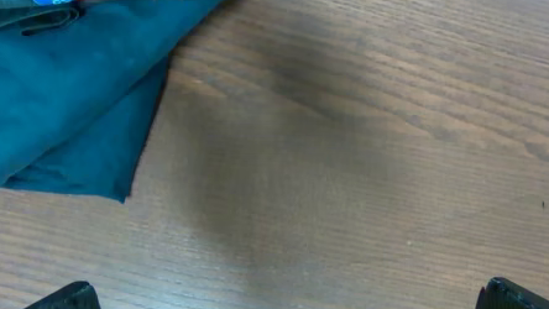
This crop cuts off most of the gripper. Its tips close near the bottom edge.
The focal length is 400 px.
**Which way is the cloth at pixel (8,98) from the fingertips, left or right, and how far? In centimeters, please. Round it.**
To be in line with the cloth at pixel (8,98), the fingertips should slide 15 centimeters to the left.

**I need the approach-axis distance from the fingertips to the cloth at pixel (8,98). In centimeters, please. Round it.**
Measured along the approach axis, the fingertips are short of the cloth at pixel (8,98) by 14 centimeters.

